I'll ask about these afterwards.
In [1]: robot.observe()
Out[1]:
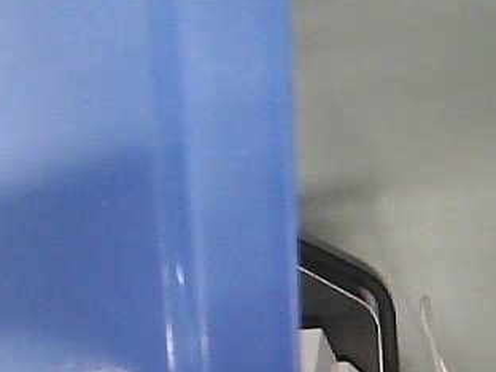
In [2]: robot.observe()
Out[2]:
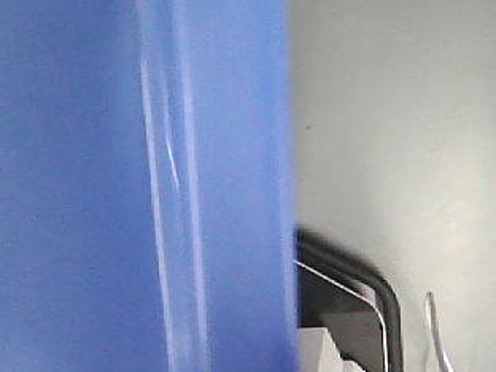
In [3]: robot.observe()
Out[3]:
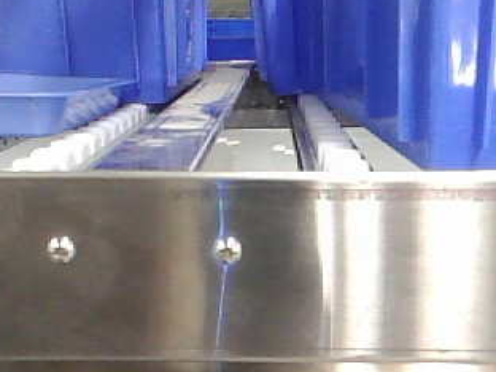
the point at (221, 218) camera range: 27.2 cm.
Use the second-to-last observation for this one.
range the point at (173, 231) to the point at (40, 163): 3.6 cm.
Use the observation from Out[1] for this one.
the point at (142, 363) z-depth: 16.2 cm.
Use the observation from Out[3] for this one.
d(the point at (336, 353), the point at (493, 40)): 16.2 cm.
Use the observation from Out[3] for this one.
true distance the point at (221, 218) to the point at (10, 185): 7.4 cm.
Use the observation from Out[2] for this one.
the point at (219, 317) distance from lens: 11.3 cm.
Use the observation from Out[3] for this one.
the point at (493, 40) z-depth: 35.1 cm.
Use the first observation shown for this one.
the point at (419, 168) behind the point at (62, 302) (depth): 86.2 cm.
